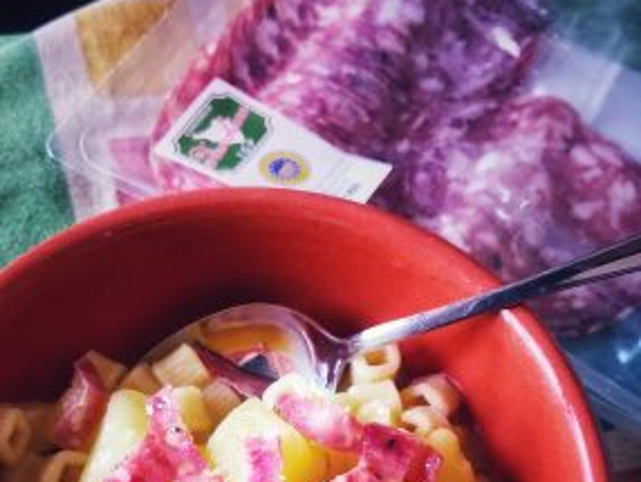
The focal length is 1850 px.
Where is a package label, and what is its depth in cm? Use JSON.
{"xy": [263, 149], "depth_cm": 46.1}
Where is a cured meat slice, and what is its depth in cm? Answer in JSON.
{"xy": [155, 460], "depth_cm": 35.9}
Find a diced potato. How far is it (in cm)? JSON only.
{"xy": [110, 449], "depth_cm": 37.4}
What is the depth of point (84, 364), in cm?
40.2
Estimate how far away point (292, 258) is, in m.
0.398
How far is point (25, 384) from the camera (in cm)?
39.9
